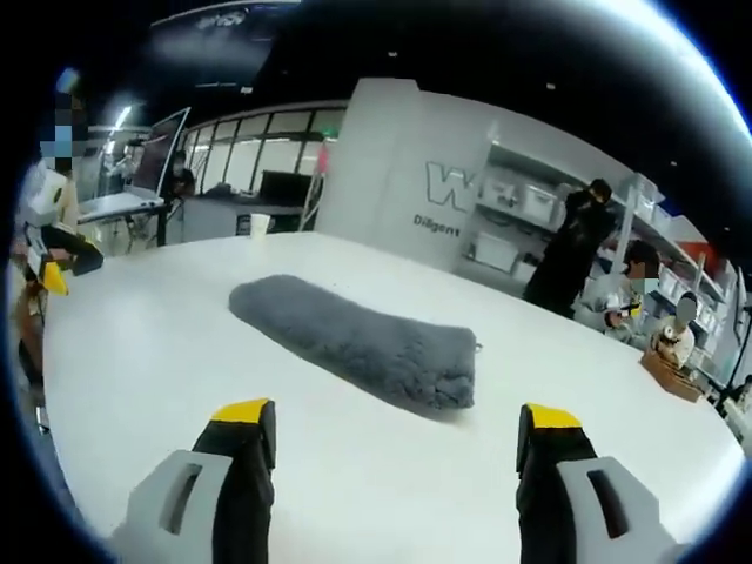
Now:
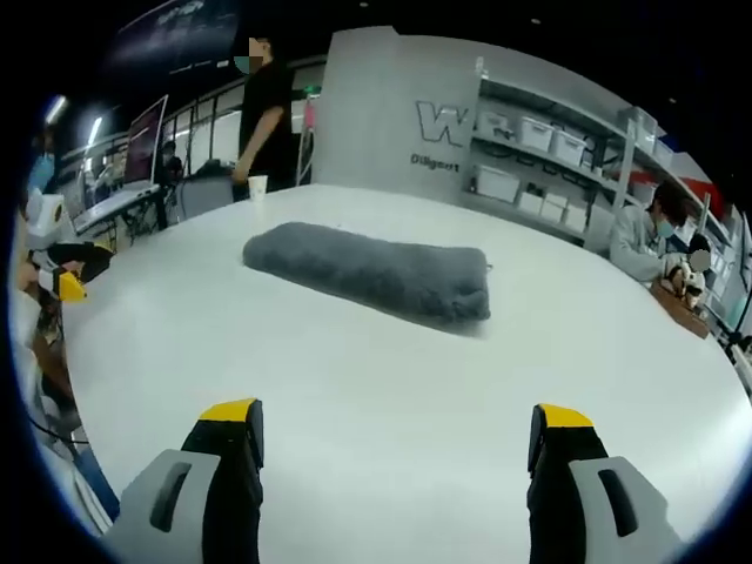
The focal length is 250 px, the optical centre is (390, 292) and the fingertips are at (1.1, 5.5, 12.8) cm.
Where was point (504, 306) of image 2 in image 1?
[490, 390]
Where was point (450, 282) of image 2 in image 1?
[435, 364]
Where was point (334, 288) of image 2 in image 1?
[315, 355]
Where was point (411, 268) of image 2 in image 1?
[397, 345]
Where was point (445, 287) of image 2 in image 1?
[429, 369]
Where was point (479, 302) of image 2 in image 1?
[462, 391]
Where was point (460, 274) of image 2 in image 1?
[445, 356]
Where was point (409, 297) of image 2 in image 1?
[391, 377]
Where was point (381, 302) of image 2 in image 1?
[362, 378]
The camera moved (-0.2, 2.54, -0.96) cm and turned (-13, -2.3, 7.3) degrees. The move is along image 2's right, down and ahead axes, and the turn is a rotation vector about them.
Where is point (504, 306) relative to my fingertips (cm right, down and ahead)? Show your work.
Match in image 1: (490, 390)
Lens distortion: too large to triangulate
Depth ~ 34.2 cm
Right of the camera ~ 17.0 cm
Down from the camera ~ 2.0 cm
From the fingertips = (right, down, depth) - fingertips = (17.0, 2.0, 34.2) - (1.1, 5.5, 12.8) = (15.9, -3.5, 21.4) cm
Is that point where the fingertips would close? no
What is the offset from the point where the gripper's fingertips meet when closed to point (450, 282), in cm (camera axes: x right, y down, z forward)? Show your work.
Match in image 1: (435, 364)
Lens distortion: too large to triangulate
Depth ~ 29.6 cm
Right of the camera ~ 7.3 cm
Down from the camera ~ -1.2 cm
From the fingertips = (right, down, depth) - fingertips = (7.3, -1.2, 29.6) - (1.1, 5.5, 12.8) = (6.2, -6.7, 16.8) cm
Is that point where the fingertips would close? no
